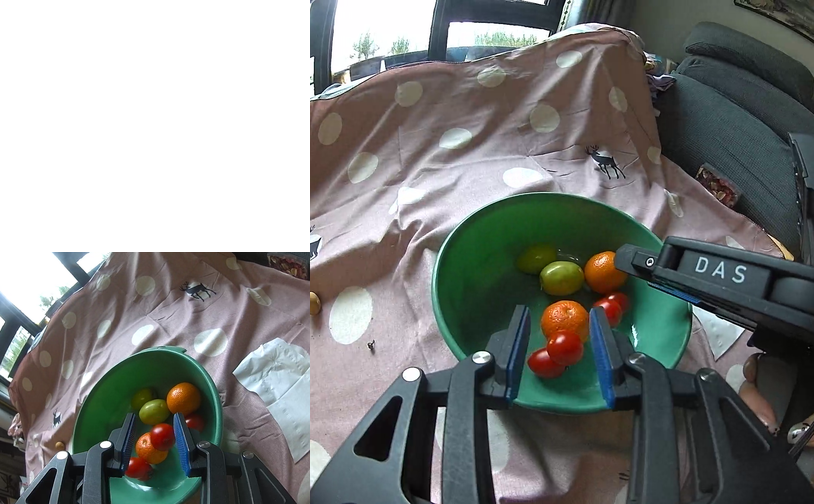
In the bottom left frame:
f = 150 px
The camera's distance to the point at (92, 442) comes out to two hundred two millimetres.
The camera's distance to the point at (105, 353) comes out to four hundred eleven millimetres.
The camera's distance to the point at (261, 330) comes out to two hundred eight millimetres.
